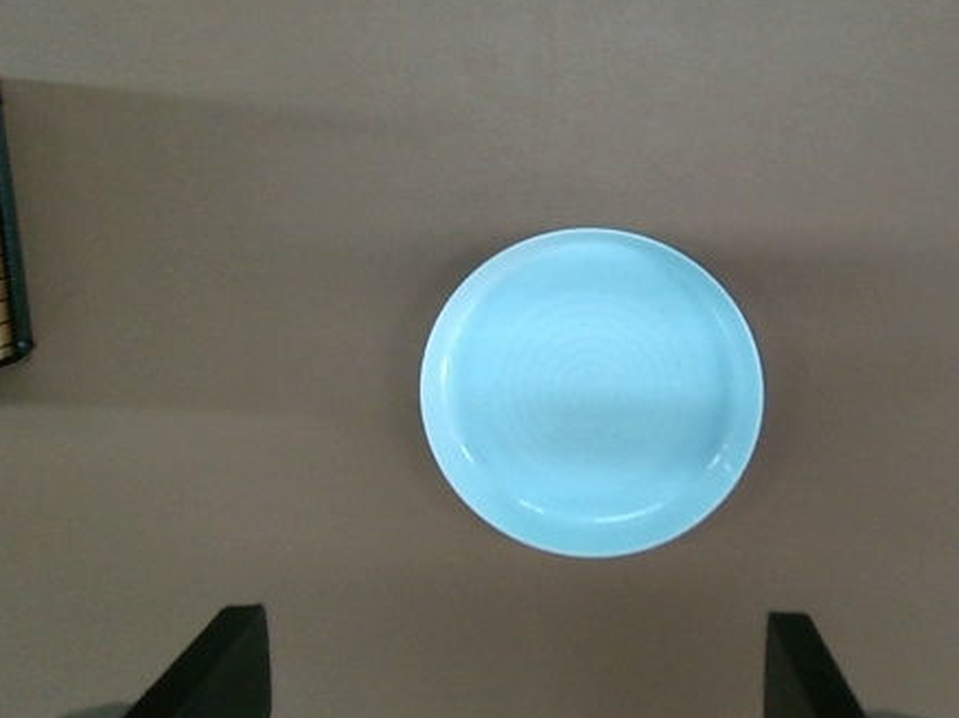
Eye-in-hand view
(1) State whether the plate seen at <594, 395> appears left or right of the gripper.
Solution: right
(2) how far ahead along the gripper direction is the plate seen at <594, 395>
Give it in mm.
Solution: approx. 305 mm
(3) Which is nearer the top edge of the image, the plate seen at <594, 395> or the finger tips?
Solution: the plate seen at <594, 395>
